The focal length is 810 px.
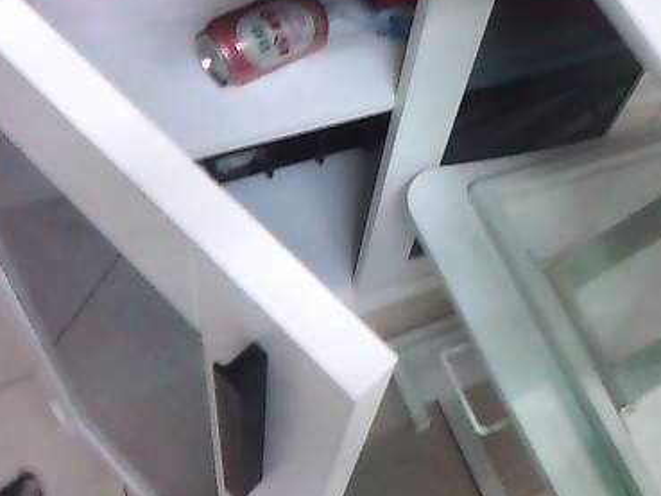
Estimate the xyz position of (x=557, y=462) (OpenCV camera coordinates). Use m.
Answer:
(0.205, 0.194, 0.732)

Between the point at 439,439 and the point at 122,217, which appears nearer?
the point at 122,217

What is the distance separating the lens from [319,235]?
3.816 feet

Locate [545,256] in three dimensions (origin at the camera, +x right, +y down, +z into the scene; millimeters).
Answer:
(223, 10, 830)

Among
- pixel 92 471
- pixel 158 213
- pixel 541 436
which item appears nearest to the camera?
pixel 158 213

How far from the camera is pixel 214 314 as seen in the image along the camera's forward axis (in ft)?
0.887

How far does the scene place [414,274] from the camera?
1164 mm

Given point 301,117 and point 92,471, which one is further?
point 92,471

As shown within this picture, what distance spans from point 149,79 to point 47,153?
18.80 inches

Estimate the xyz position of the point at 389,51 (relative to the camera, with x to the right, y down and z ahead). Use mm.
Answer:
(59, -199, 809)

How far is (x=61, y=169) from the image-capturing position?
30.7 cm

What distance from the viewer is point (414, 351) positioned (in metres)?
1.172

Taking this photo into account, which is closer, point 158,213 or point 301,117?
point 158,213

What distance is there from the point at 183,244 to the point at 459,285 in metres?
0.593

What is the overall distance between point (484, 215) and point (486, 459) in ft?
1.372

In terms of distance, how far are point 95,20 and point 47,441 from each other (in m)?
0.564

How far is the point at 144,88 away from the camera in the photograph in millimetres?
762

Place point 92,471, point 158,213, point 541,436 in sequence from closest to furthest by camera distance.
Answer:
point 158,213 → point 541,436 → point 92,471

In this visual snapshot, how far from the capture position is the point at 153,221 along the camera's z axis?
260 millimetres

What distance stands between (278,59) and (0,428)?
0.638 meters

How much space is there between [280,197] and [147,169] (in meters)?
0.937

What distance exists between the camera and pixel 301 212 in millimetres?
1179

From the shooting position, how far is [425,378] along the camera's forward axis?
3.786ft
